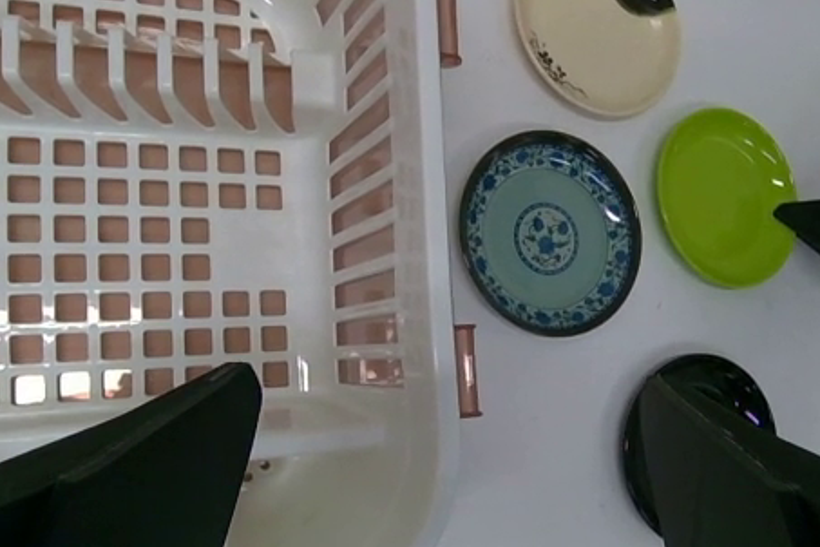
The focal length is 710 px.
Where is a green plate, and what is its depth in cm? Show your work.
Position in the image: (724, 174)
Edge pixels: (726, 109), (726, 287)
Span in the image = 287 − 109 = 178 px
Actual span ≈ 15.0 cm
Depth = focal length × actual span / span in the image = 710 × 15.0 / 178 = 59.8 cm
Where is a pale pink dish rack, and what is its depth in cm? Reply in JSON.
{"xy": [171, 107], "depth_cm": 39.6}
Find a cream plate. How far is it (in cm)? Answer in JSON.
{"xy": [596, 20], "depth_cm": 56.3}
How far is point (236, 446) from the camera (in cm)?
14.0
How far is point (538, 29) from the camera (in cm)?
54.0
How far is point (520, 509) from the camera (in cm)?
50.1
